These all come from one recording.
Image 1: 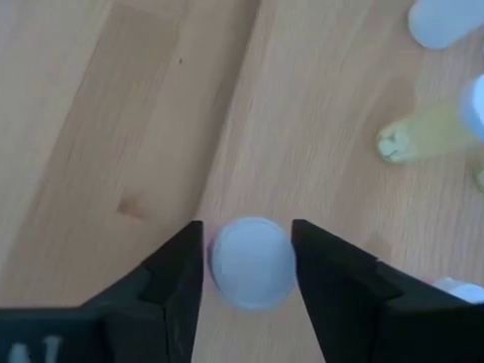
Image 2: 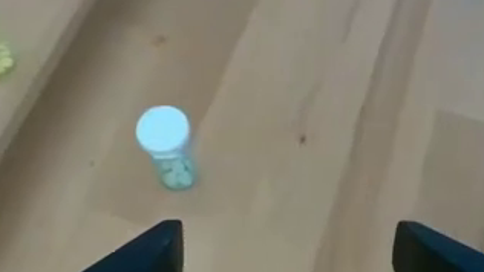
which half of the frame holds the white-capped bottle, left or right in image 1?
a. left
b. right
b. right
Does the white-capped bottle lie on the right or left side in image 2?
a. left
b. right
a. left
